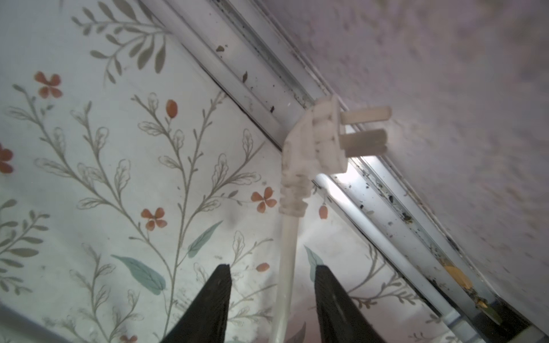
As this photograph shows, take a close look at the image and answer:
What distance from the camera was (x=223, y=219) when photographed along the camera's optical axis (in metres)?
0.112

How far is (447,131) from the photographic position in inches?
3.40

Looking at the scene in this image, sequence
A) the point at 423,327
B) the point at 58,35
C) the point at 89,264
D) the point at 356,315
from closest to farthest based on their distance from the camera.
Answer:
1. the point at 356,315
2. the point at 58,35
3. the point at 89,264
4. the point at 423,327

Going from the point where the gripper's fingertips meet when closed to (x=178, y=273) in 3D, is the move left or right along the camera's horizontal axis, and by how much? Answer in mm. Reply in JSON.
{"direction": "left", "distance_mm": 58}

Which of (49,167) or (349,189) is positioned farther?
(349,189)

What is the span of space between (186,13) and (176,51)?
5.9 centimetres

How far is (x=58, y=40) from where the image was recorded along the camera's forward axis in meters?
0.087

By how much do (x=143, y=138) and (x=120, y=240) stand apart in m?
0.059

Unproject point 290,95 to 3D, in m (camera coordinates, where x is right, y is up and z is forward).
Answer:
(0.014, 0.051, 0.146)

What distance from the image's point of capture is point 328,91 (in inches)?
5.74

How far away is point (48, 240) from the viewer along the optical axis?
0.354 ft

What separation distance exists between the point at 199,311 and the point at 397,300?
13.8 centimetres

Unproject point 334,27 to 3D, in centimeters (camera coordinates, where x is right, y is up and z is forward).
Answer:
(3.0, 6.3, 9.3)

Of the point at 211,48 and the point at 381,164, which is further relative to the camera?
the point at 381,164

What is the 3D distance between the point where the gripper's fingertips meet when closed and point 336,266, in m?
0.051

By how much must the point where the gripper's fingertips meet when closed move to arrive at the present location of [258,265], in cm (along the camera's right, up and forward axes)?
(-0.9, -0.6, 2.5)

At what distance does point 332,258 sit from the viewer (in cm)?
12.2

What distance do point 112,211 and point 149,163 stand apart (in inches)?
1.35

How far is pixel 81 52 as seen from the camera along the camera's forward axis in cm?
8.8

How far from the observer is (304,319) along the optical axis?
13.2 centimetres

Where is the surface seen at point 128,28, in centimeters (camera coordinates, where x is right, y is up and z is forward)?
(-6.6, 5.9, 8.7)

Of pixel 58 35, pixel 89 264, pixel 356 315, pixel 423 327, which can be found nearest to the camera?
pixel 356 315

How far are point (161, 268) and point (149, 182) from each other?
0.051 metres

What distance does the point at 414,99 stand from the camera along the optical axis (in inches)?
3.43

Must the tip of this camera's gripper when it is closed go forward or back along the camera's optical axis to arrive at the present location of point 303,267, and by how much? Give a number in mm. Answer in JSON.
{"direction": "forward", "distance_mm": 27}

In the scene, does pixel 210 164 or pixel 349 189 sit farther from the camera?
pixel 349 189

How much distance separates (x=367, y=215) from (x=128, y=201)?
0.179 metres
